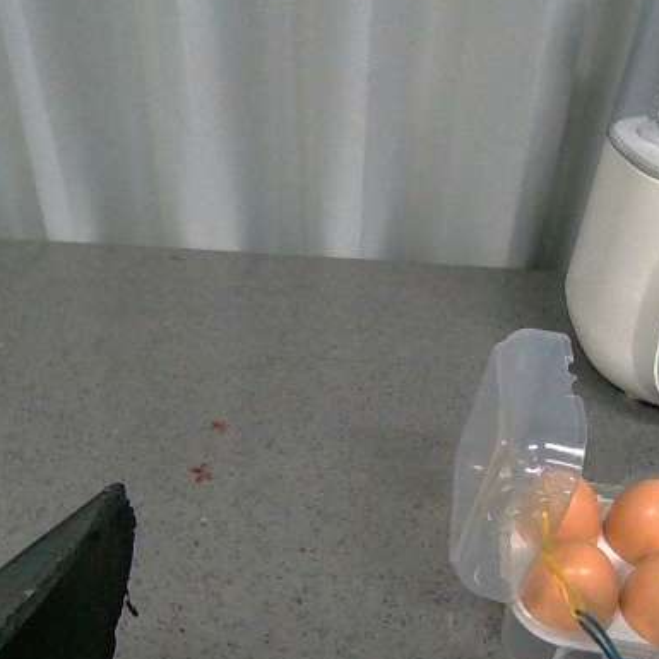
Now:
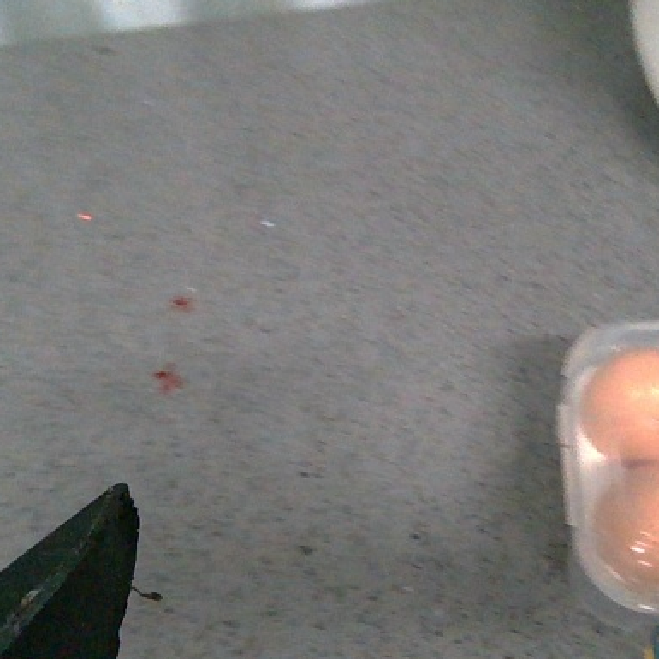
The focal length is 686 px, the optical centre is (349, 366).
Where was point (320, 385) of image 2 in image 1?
[321, 493]
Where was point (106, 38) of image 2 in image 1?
[179, 251]
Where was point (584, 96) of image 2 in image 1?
hidden
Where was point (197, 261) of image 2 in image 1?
[233, 400]
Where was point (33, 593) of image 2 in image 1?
on the gripper
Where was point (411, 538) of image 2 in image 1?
[383, 601]
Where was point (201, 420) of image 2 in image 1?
[224, 504]
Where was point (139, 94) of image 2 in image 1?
[199, 290]
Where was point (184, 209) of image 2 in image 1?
[226, 366]
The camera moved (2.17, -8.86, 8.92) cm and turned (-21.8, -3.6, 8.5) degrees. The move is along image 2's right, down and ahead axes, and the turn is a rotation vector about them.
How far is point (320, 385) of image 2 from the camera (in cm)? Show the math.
Match in image 1: (321, 493)
Lens distortion: small
With the camera's turn undone = (321, 493) rotated by (21.8, 3.6, -8.5) degrees = (364, 229)
Parallax in y = 229 - 385 = -156 px
Pixels from centre = 229 - 366 = -137 px
Depth = (focal length × move down - pixels from centre × move ahead) / parallax = (686 × (-8.86) - (-137) × 8.92) / (-156) = (-6077.96 - (-1222.04)) / (-156) = -4855.92 / (-156) = 31.1 cm
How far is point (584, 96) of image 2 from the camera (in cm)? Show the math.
Match in image 1: hidden, so can't triangulate
Estimated depth ≈ 41.6 cm
